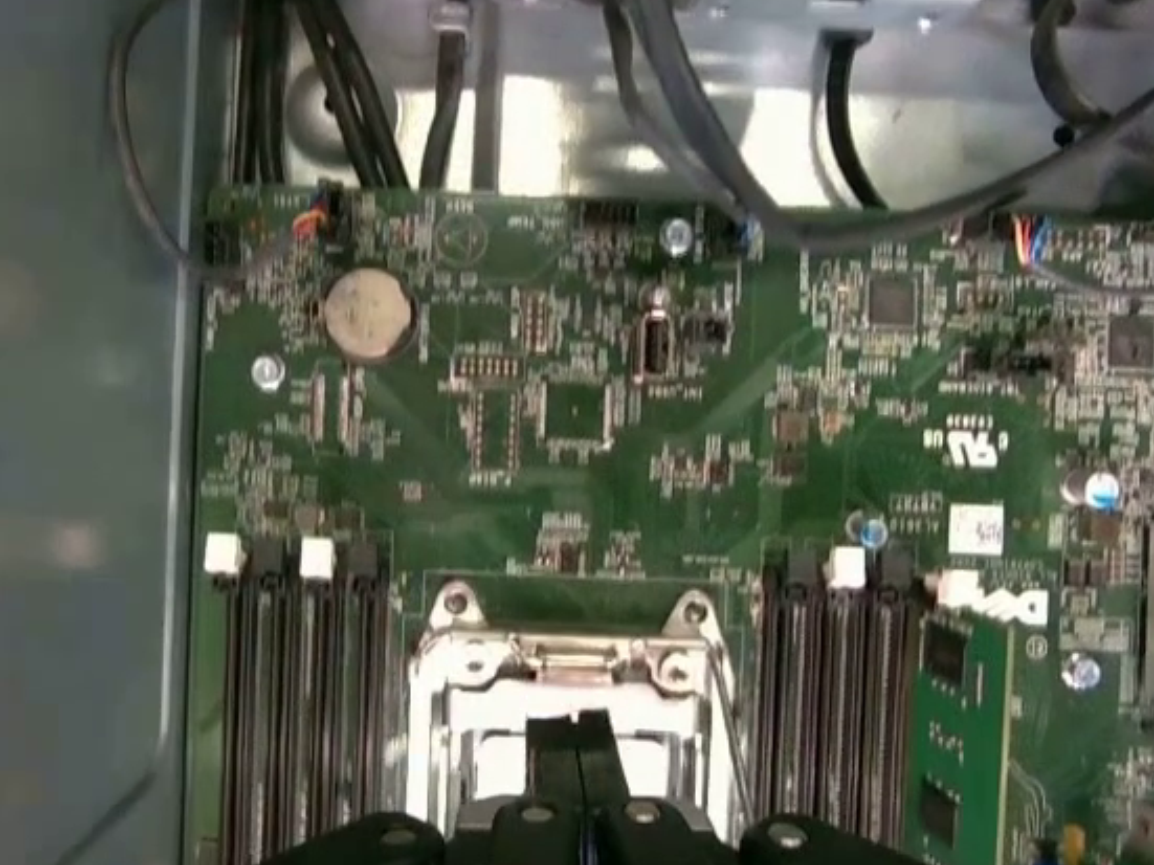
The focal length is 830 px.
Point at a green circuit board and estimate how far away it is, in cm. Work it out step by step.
Location: (585, 422)
Edges: (194, 510), (1141, 569)
Size in the image = √((1141 − 194)² + (569 − 510)²) = 949 px
Real size ≈ 22.5 cm
Depth = focal length × real size / size in the image = 830 × 22.5 / 949 = 19.7 cm
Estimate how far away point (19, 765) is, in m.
0.133
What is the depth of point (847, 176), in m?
0.201
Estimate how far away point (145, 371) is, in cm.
17.4
